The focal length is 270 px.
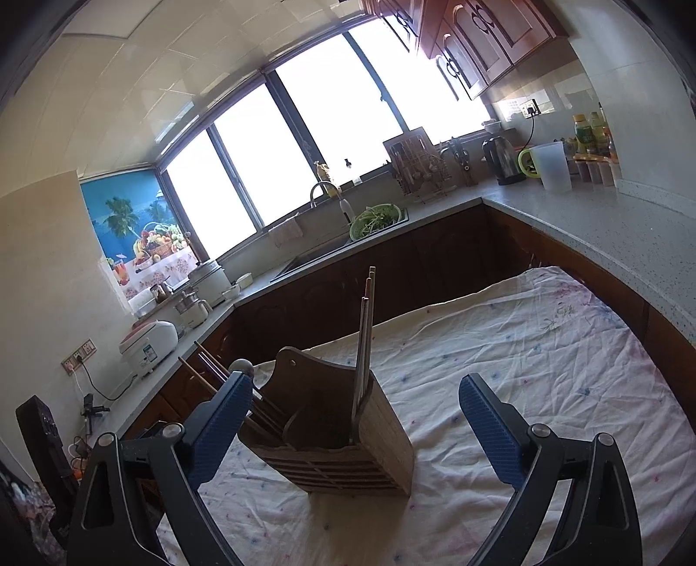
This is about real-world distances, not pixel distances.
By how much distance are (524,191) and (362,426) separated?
0.995 m

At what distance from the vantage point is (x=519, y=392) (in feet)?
0.884

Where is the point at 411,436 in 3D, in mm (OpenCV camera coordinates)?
(73, 171, 299)

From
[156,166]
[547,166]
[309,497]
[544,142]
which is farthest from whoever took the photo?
[156,166]

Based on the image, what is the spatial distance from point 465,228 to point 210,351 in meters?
1.351

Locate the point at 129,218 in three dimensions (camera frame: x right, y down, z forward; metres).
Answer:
(-1.758, -0.632, 1.486)

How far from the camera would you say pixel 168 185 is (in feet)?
6.208

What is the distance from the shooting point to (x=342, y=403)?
9.82 inches

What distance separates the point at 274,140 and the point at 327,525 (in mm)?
2154

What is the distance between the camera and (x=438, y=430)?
0.944 ft

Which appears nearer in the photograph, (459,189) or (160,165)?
(459,189)

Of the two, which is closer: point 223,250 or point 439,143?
point 439,143

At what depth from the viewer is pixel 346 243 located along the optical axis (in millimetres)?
1520

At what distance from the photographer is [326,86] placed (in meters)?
1.472

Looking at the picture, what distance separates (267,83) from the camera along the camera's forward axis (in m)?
1.472

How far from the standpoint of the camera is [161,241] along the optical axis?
1769 millimetres

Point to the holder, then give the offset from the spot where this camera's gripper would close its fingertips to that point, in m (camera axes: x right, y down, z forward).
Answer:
(348, 453), offset (-0.005, 0.091, 0.067)

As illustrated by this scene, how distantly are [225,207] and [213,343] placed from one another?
4.260ft
